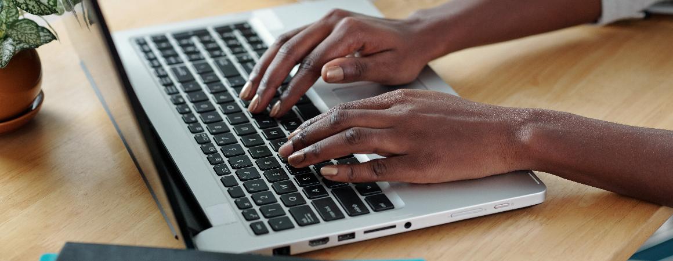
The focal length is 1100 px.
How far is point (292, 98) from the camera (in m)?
0.858
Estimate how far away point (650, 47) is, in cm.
97.2
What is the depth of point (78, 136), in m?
0.849
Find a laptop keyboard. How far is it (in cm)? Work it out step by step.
Pixel: (245, 134)
Edge pixels: (165, 35), (326, 220)
Span in the image = sqrt((326 - 165)^2 + (220 - 35)^2) = 245 px
Physical span: about 18.5 cm
Depth = focal length * physical span / span in the image = 1100 * 18.5 / 245 = 83.1 cm
